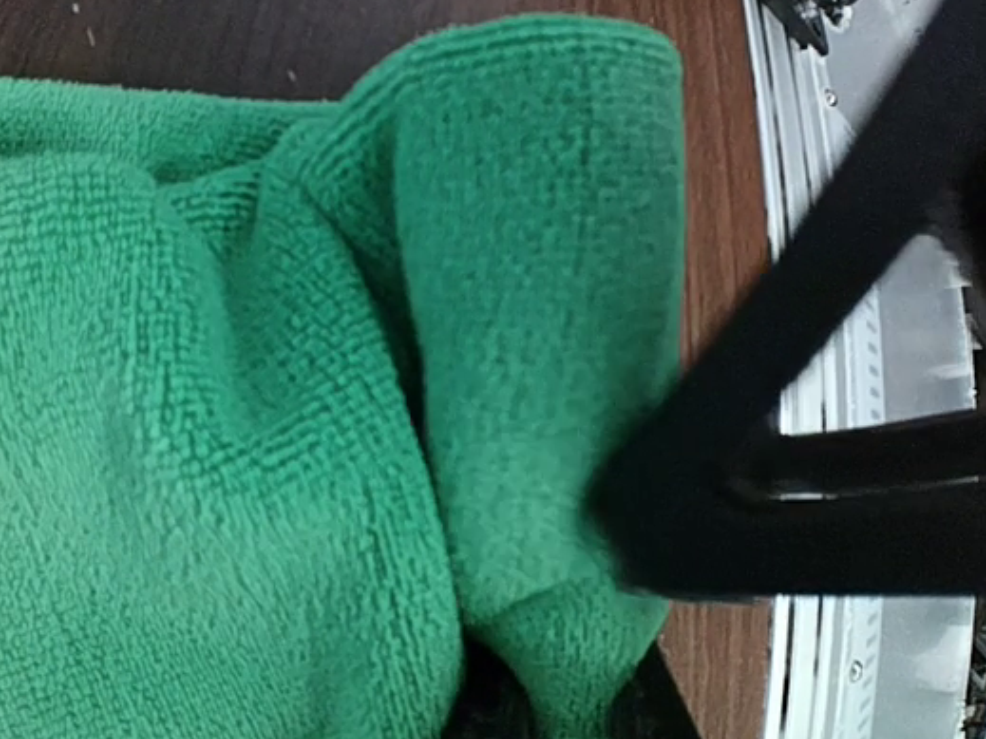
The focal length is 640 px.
### Q: how far are the fingertips from the green cloth at (295, 369)?
a: 6.3 cm
b: 12.5 cm
a

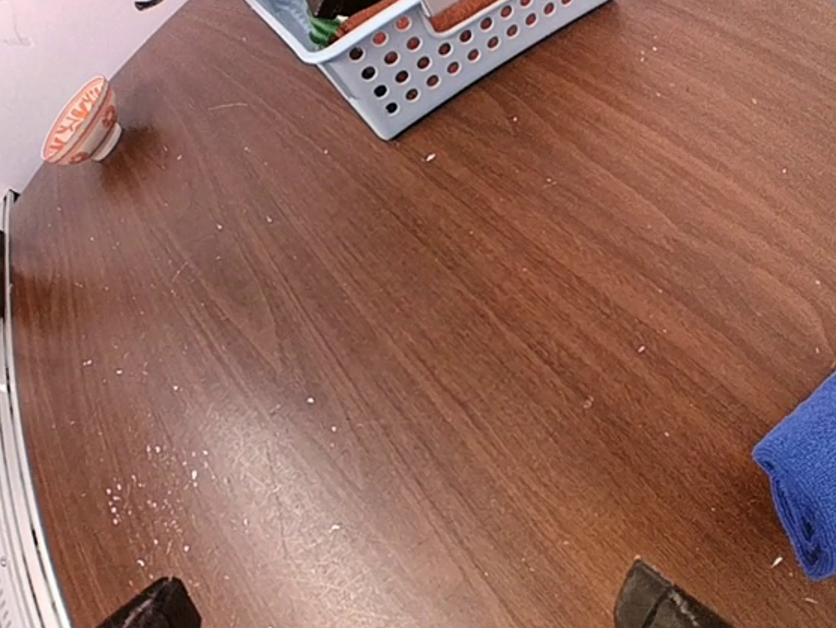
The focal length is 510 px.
### Q: how far are the fingertips from the blue towel at (815, 455)?
a: 12.9 cm
b: 6.4 cm
c: 3.2 cm
d: 1.6 cm
a

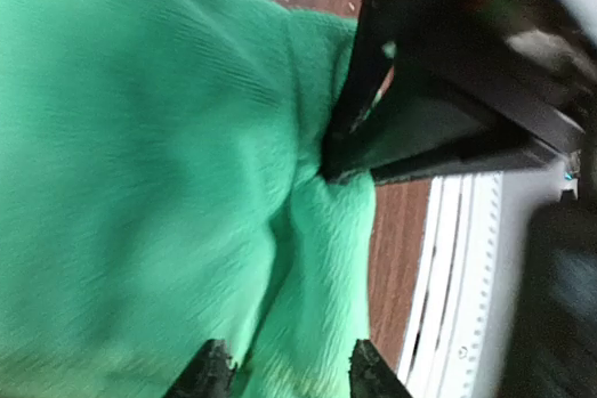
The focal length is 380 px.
### Q: how far are the fingertips from the green cloth at (121, 205)?
a: 6.4 cm
b: 3.9 cm
c: 17.3 cm
d: 10.5 cm
a

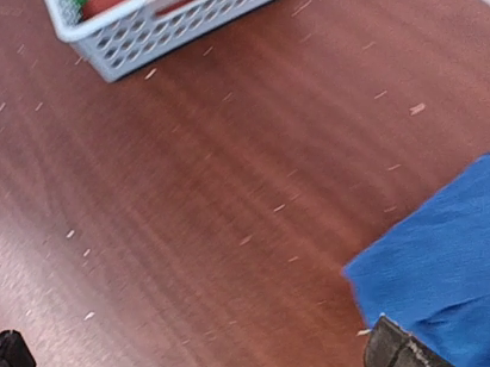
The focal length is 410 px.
### Q: how far are the fingertips from the blue towel at (470, 273)?
a: 34.9 cm
b: 66.4 cm
c: 18.3 cm
c

